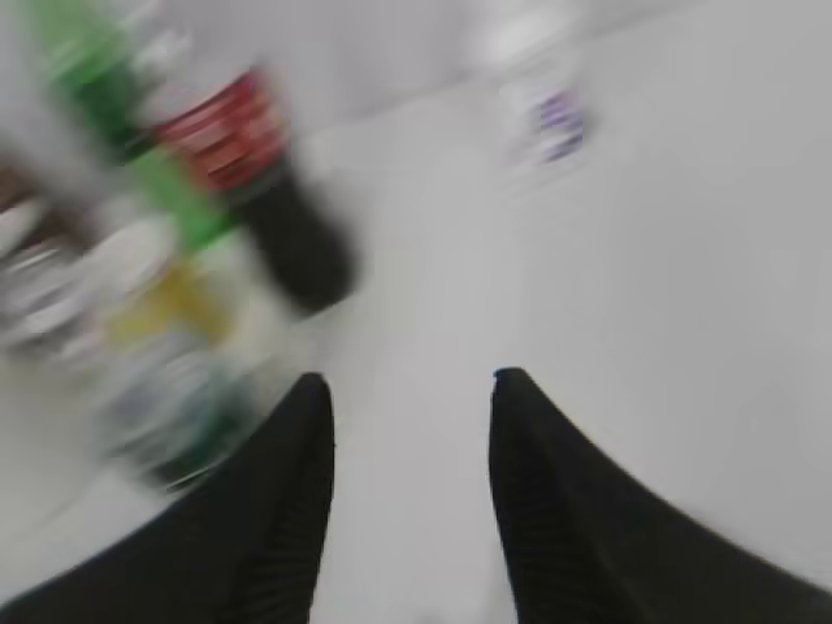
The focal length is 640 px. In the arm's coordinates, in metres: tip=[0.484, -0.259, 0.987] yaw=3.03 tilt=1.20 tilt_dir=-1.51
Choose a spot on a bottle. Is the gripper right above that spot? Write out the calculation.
Bottle: at (212, 109)
Spot straight below the gripper: (577, 619)
Gap right in the image ≈ -0.105 m
Gap up in the image ≈ 0.201 m
Image right, in the arm's axes = (cos(yaw), sin(yaw)) = (cos(3.03), sin(3.03)) = (-0.994, 0.111)
Image up, in the arm's axes = (-sin(yaw), cos(yaw)) = (-0.111, -0.994)
Move = gap right · image right + gap up · image up = -0.105 · (-0.994, 0.111) + 0.201 · (-0.111, -0.994) = (0.082, -0.211) m
Target = tip + move = (0.484, -0.259) + (0.082, -0.211) = (0.566, -0.470) m
Length of the move = √(0.082² + (-0.211)²) = 0.226 m
Lined up (within 0.02 m)? 0.226 ≥ 0.02, so no
